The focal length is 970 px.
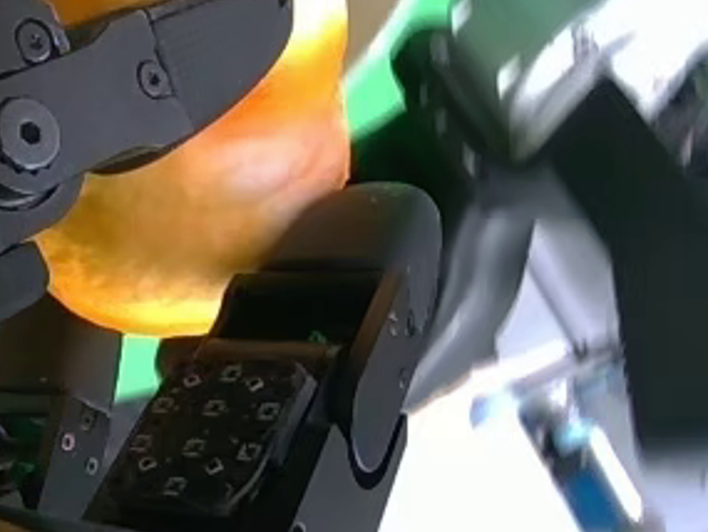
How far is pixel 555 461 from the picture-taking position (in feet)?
8.664

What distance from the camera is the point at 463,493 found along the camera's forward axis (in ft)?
7.760

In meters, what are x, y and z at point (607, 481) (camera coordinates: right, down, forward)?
(0.670, 0.575, 2.613)

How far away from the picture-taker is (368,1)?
0.200 m

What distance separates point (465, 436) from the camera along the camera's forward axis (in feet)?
7.702

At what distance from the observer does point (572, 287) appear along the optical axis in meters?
2.406

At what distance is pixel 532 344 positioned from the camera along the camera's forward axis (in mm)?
2228

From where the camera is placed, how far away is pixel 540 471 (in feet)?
7.457

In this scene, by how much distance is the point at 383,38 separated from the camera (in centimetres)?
20.3

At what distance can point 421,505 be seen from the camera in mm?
2418
